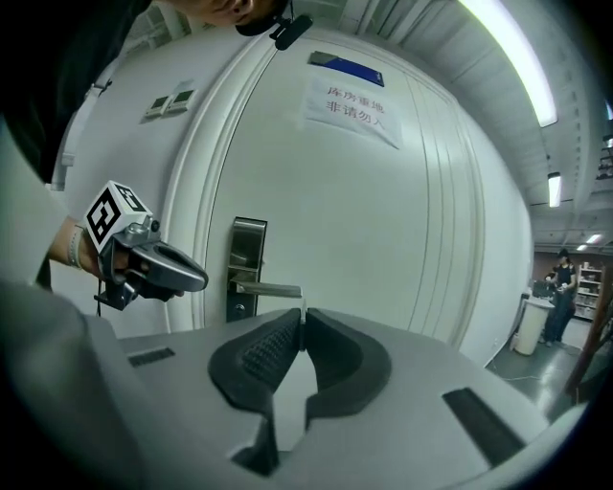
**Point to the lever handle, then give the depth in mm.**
(268, 286), 253 mm

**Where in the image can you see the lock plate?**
(248, 252)

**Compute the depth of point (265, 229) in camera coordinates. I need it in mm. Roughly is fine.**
about 302 mm

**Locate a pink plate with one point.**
I can't answer that: there isn't a pink plate in the photo.

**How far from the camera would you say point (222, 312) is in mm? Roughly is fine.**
about 290 mm

